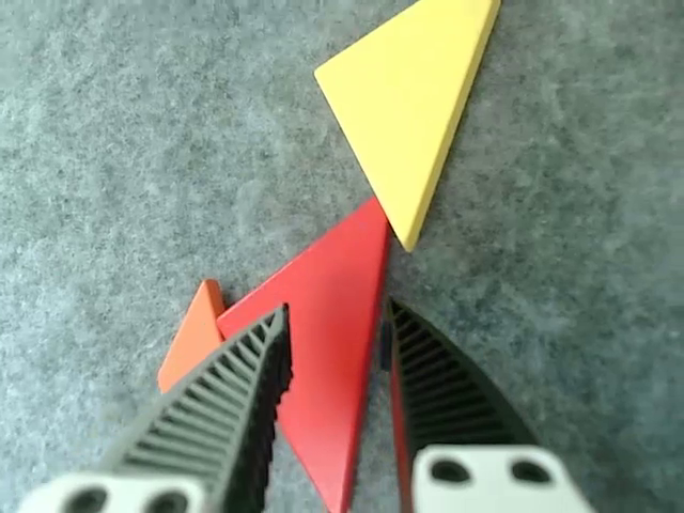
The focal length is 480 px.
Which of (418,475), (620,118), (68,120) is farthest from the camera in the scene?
(68,120)

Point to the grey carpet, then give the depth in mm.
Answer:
(128, 128), 182 mm

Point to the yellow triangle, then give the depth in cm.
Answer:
[412,102], 13.9 cm

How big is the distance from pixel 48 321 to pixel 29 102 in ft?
0.299

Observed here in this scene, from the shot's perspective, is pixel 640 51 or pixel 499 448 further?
pixel 640 51

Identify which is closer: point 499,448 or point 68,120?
point 499,448

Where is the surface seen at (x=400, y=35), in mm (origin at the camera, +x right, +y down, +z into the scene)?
(18, -67, 146)

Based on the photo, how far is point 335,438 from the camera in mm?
139

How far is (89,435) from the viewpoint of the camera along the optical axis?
6.69 inches

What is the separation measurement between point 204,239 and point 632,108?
13.7 centimetres

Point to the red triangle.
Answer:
[327, 374]

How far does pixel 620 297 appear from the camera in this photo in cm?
13.0

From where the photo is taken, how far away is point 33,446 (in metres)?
0.176

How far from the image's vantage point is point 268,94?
0.549ft

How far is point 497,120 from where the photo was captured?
145mm

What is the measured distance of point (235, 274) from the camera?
162mm

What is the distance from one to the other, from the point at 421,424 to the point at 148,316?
0.117 m

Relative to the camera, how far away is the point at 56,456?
173 millimetres

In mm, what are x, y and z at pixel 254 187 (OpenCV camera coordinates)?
(-29, -24, 164)

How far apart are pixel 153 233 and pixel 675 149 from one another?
165 millimetres
